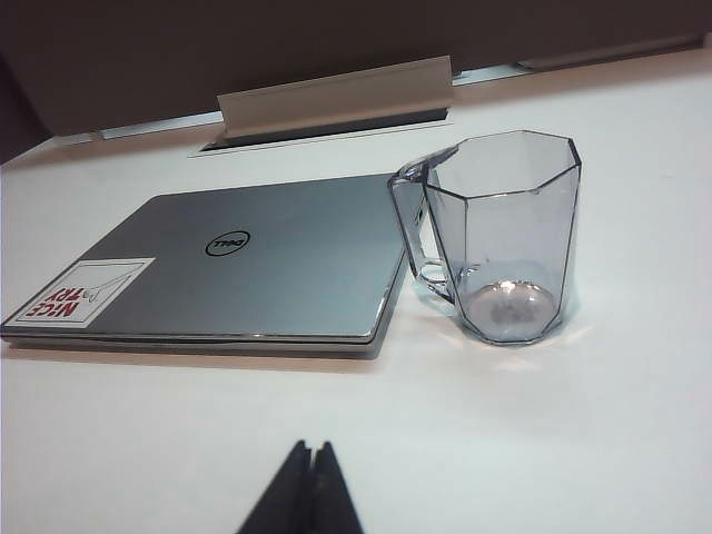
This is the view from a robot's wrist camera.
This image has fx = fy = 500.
Input: What about the cup, within 40 cm of the jaw tips?
Output: Yes
Input: Measure how far the laptop is from the gripper's fingertips. Answer in a sentence.
Output: The fingertips are 32.3 cm from the laptop.
